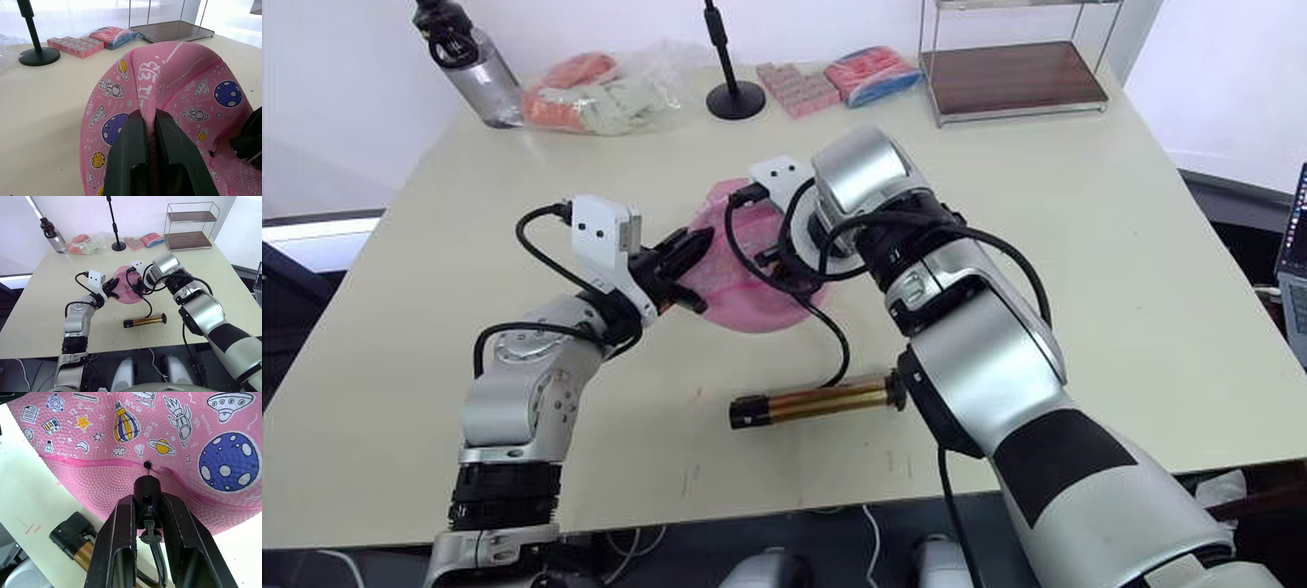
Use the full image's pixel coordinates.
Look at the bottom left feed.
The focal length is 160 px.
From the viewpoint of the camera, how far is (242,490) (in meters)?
0.065

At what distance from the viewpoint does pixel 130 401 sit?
10.6 centimetres

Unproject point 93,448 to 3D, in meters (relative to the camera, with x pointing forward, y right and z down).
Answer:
(0.112, -0.026, -0.028)

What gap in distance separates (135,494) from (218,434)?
0.051 metres

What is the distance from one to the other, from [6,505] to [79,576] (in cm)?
16.4

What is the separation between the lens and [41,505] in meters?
0.237

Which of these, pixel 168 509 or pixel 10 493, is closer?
pixel 168 509

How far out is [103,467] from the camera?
0.117 m

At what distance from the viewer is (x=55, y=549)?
23.2 centimetres

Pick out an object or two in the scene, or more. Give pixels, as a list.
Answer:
- needle [147,474]

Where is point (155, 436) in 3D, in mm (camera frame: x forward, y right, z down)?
(108, 16, -35)

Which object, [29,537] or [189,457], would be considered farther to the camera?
[29,537]

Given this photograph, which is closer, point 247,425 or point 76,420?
point 247,425

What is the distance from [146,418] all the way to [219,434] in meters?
0.053

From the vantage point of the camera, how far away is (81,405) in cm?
10.3

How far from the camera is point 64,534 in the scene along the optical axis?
20.9 centimetres

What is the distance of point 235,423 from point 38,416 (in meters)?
0.109

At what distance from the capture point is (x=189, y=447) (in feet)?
0.290
